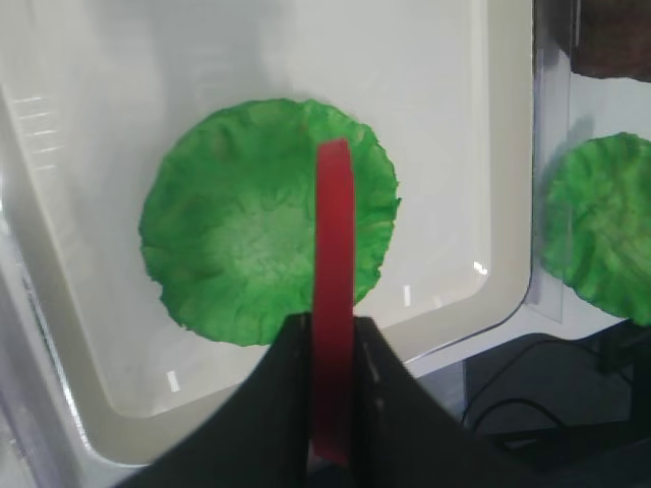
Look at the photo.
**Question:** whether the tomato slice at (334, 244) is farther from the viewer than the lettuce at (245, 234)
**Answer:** No

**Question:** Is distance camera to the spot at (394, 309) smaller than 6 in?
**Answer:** No

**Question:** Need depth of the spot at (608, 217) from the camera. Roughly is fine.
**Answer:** 30 cm

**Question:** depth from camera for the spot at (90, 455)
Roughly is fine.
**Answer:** 25 cm

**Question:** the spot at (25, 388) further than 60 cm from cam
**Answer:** No

